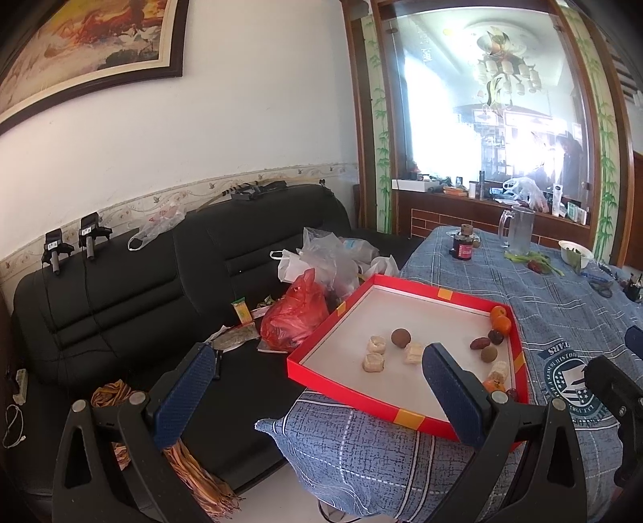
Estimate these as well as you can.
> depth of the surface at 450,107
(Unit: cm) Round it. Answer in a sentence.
Relative to the camera, the surface at 450,107 sits at a depth of 110 cm.
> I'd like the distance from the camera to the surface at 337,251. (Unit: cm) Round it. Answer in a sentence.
The surface at 337,251 lies at roughly 89 cm from the camera.
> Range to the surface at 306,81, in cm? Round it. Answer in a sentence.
The distance between the lens and the surface at 306,81 is 128 cm.
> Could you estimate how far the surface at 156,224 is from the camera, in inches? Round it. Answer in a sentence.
The distance from the camera to the surface at 156,224 is 32 in.
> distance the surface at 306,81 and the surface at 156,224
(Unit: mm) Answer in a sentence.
A string stretched from the surface at 306,81 to the surface at 156,224 would measure 1297 mm.
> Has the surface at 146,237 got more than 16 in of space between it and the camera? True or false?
True.
